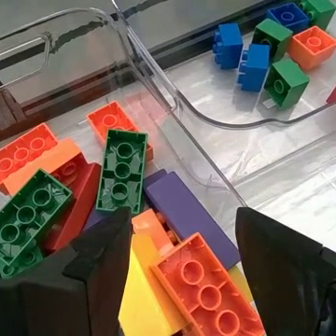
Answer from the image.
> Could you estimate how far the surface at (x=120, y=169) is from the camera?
Roughly 23.2 cm.
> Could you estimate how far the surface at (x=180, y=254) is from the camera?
Roughly 17.4 cm.
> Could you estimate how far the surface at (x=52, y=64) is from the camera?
Roughly 31.8 cm.
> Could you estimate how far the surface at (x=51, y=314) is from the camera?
Roughly 4.4 cm.
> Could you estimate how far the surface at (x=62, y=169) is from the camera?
Roughly 24.1 cm.
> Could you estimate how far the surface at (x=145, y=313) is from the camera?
Roughly 16.7 cm.
